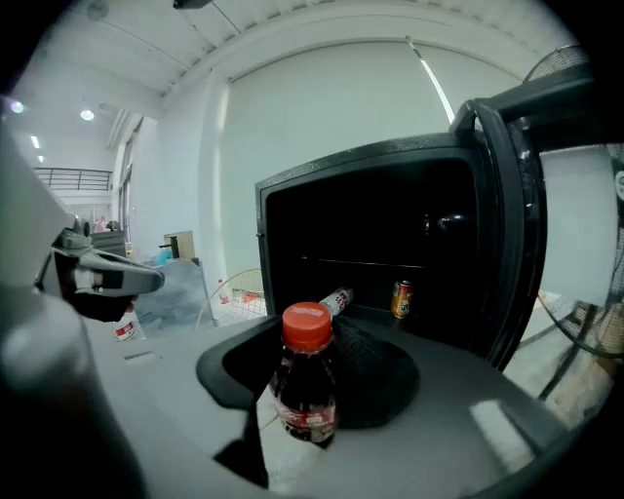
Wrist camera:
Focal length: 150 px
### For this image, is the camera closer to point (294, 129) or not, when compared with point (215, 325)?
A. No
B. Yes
B. Yes

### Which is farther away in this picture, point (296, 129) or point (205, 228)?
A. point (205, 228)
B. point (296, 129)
A. point (205, 228)

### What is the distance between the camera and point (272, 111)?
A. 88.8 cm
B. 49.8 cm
A. 88.8 cm

